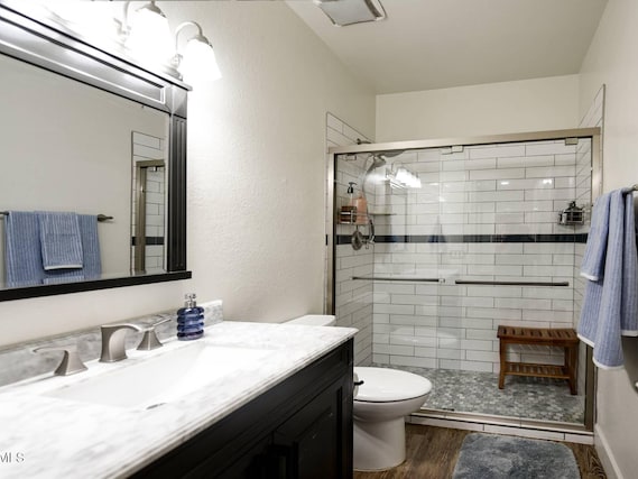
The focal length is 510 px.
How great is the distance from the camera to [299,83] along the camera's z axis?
281 cm

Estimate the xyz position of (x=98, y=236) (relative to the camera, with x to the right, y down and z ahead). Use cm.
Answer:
(-63, -1, 142)

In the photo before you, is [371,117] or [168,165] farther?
[371,117]

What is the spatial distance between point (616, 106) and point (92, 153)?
2.37 meters

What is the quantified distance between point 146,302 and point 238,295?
0.59 m

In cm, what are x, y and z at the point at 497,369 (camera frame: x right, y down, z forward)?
(119, 87, 341)

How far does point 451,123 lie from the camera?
4155 mm

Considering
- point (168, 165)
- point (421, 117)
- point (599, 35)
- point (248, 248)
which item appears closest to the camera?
point (168, 165)

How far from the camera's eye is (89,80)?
139cm

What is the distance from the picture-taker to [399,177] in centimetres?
333

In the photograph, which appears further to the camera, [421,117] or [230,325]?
[421,117]

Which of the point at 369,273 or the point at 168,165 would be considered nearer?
the point at 168,165

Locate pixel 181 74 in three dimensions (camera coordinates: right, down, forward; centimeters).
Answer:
(-48, -58, 176)

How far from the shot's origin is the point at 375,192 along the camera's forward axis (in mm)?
3405

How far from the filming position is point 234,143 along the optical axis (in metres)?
2.14

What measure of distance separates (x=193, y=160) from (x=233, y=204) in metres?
0.33

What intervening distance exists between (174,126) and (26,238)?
693 millimetres

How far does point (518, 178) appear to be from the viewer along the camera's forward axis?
3164 mm

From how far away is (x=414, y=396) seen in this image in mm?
2515

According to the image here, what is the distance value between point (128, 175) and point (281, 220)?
1152mm

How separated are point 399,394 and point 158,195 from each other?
1.55 metres

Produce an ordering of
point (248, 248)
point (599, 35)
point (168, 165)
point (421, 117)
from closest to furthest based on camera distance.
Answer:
point (168, 165) < point (248, 248) < point (599, 35) < point (421, 117)

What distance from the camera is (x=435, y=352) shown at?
3.39m
